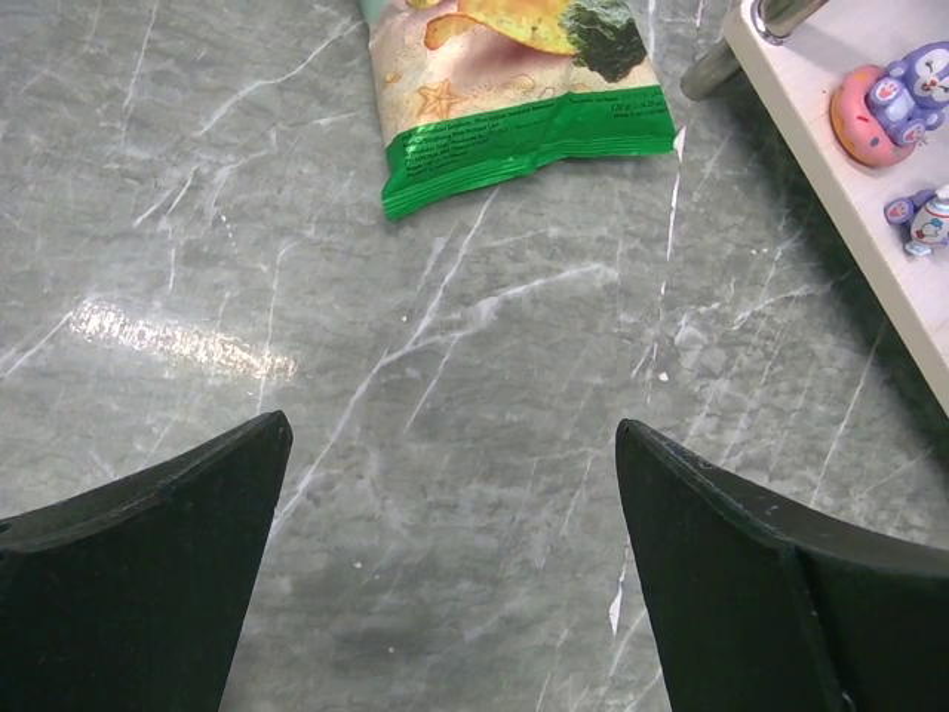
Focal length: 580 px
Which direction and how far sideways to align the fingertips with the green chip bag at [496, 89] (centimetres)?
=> 1.5cm right
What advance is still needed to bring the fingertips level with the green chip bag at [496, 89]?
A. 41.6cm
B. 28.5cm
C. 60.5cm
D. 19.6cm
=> D.
